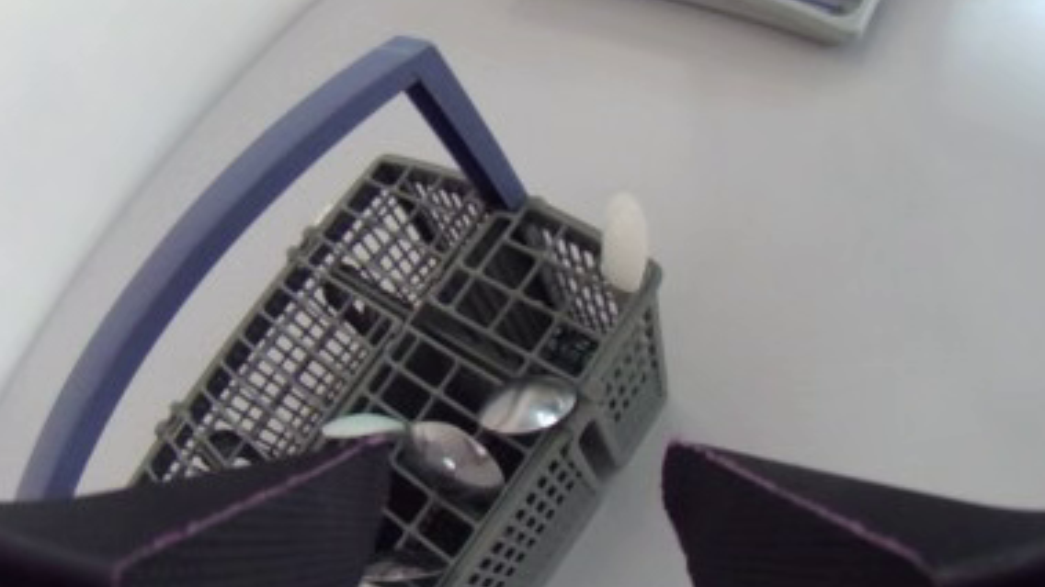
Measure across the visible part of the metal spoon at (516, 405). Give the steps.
True span ~ 2.9 cm
Edge pixels: (483, 405), (574, 405)
Apparent span = 574 - 483 = 91 px
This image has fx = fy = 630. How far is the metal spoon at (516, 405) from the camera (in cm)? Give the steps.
Distance from the camera = focal length * true span / apparent span = 630 * 2.9 / 91 = 20.1 cm
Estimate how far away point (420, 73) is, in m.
0.175
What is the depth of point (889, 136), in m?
0.356
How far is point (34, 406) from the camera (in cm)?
44.3
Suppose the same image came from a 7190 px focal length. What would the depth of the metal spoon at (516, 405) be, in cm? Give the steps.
Distance from the camera = focal length * true span / apparent span = 7190 * 2.9 / 91 = 229.1 cm
